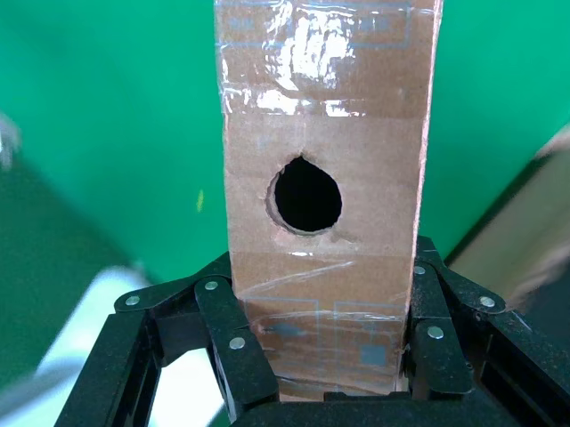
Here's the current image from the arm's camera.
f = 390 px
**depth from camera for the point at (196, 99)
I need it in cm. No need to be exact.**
48 cm

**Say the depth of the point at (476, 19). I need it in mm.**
370 mm

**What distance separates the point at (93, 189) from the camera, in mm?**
540 mm

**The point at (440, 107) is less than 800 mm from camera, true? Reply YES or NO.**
YES

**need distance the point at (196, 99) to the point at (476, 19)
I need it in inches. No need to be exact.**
13 in

